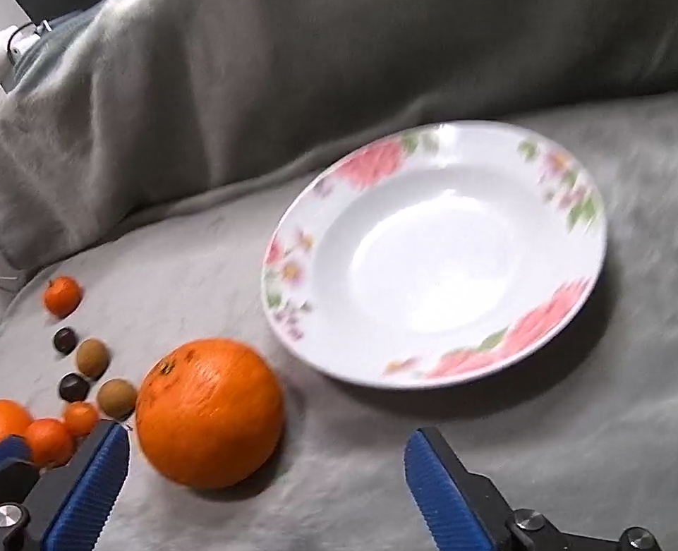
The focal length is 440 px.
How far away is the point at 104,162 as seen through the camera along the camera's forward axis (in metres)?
0.341

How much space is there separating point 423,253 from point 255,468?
140mm

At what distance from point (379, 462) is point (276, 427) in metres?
0.047

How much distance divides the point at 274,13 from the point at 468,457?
0.929 feet

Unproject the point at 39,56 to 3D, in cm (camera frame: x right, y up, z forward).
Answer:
(-25.0, 20.4, 27.9)

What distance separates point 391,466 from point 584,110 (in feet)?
0.930

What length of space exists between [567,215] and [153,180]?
347mm

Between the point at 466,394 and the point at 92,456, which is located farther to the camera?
the point at 466,394

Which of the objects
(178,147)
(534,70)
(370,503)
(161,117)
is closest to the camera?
(370,503)

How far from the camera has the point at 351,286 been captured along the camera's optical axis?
236 millimetres

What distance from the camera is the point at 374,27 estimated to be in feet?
0.872

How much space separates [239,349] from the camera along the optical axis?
18.3cm

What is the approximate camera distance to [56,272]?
1.427ft

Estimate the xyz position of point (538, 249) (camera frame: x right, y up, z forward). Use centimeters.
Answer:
(9.9, 1.4, 19.8)

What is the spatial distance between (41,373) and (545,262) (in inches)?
15.30

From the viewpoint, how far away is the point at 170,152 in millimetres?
357

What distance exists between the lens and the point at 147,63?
11.29 inches

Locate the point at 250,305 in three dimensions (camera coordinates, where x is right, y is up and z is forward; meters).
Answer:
(-0.055, -0.018, 0.266)

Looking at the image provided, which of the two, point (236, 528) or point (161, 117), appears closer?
point (236, 528)

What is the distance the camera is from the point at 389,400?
185 millimetres

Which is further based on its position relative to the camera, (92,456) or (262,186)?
(262,186)

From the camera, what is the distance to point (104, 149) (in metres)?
0.332

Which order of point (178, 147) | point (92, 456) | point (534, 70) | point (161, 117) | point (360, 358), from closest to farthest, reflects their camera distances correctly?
1. point (92, 456)
2. point (360, 358)
3. point (534, 70)
4. point (161, 117)
5. point (178, 147)
